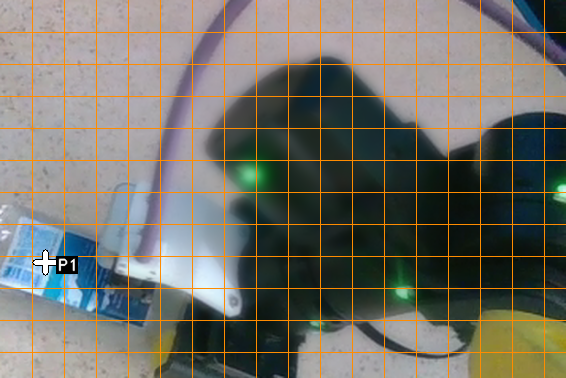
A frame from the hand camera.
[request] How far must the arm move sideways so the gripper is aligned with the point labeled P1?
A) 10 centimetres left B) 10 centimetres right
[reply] A
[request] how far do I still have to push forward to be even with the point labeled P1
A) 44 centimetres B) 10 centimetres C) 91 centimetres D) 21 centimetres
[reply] D
